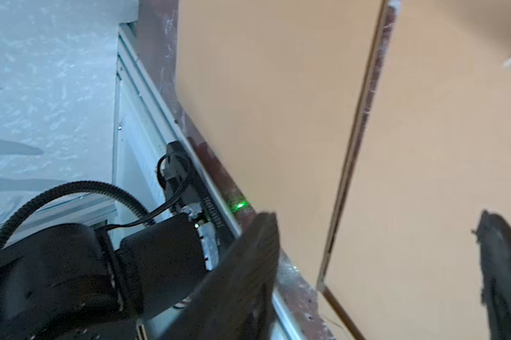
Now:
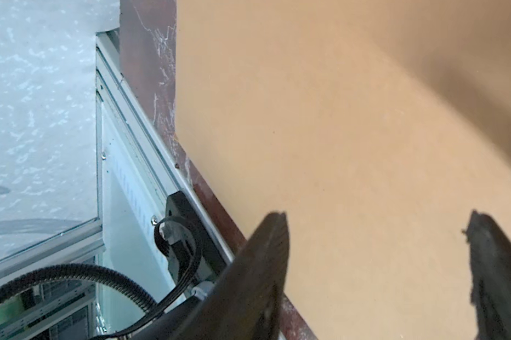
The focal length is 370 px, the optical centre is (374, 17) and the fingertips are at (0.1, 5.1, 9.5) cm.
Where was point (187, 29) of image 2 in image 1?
[187, 10]
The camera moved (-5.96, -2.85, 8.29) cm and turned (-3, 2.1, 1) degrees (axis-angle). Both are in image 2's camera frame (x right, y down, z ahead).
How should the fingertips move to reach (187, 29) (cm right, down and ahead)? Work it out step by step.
Match in image 1: (187, 10)
Lens distortion: small
Corrected for the turn = (187, 10) rotated by (3, -2.1, -1) degrees = (169, -6)
Disparity in y = -6 - 29 = -35 px
Pixels from centre = -6 - 17 = -23 px
Depth = (focal length · move down - pixels from centre · move ahead) / disparity = (370 · (-2.85) - (-23) · 8.29) / (-35) = (-1054.5 - (-190.67)) / (-35) = -863.83 / (-35) = 24.7 cm
Right of the camera = (x - centre x) · depth / focal length = (187 - 374) · 24.7 / 370 = -12.5 cm
Down from the camera = (y - centre y) · depth / focal length = (29 - 17) · 24.7 / 370 = 0.8 cm
Offset = (right, down, depth) - fingertips = (-12.5, 0.8, 24.7) - (0.1, 5.1, 9.5) = (-12.6, -4.3, 15.2) cm
Between the fingers? no
